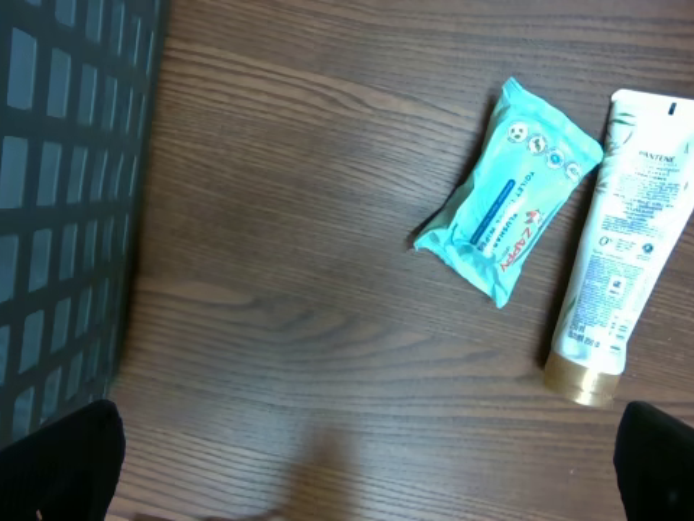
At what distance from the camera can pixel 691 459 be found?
0.068 meters

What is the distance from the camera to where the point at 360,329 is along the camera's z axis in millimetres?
352

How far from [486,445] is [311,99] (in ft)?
0.958

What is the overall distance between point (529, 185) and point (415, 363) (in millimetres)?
153

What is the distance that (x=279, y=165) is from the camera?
0.336 meters

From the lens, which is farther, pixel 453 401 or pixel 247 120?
pixel 453 401

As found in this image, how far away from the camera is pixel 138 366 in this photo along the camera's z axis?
36.3 centimetres

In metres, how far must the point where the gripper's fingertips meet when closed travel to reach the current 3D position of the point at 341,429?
0.287

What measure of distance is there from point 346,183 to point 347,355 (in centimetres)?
12.8

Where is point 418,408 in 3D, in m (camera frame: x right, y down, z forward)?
(0.055, 0.114, 0.361)

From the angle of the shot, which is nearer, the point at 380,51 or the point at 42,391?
the point at 42,391

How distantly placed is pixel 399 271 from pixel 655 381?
217 millimetres

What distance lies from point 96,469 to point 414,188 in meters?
0.280

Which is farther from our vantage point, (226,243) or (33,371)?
(226,243)

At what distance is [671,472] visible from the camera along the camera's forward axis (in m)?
0.071

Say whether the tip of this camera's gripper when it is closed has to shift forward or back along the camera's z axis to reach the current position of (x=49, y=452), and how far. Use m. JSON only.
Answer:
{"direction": "back", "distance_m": 0.019}

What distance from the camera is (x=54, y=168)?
203 mm

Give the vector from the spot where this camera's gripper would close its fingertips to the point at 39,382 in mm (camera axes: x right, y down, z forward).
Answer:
(-145, 23, 126)

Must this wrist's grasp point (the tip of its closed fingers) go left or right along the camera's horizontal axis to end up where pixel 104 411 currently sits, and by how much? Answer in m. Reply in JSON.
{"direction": "left", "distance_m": 0.049}

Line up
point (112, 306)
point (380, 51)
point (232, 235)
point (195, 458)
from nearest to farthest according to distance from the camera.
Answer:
1. point (112, 306)
2. point (380, 51)
3. point (232, 235)
4. point (195, 458)

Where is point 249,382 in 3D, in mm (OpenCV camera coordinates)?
(-75, 94, 362)

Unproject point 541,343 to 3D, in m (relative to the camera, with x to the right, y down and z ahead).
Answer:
(0.147, 0.063, 0.349)

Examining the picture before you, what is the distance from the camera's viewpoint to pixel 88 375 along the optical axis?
28.0cm

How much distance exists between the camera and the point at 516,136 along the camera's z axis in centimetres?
29.9

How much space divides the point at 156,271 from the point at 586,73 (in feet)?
1.110

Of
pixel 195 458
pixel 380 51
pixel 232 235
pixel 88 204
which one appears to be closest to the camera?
pixel 88 204

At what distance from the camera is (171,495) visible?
14.90 inches
